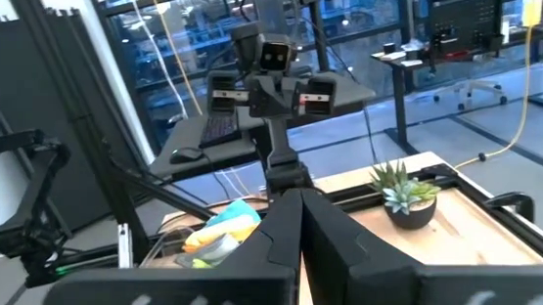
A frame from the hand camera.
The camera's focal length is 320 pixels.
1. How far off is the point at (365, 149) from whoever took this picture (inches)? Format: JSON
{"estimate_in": 119.8}
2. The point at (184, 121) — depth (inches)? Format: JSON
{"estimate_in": 60.1}
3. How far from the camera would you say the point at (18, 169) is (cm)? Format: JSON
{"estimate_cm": 260.6}
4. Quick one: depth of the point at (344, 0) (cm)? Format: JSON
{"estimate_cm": 351.8}
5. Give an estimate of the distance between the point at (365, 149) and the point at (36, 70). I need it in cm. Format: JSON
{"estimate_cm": 298.9}
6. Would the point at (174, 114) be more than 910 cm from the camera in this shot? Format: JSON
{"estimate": false}
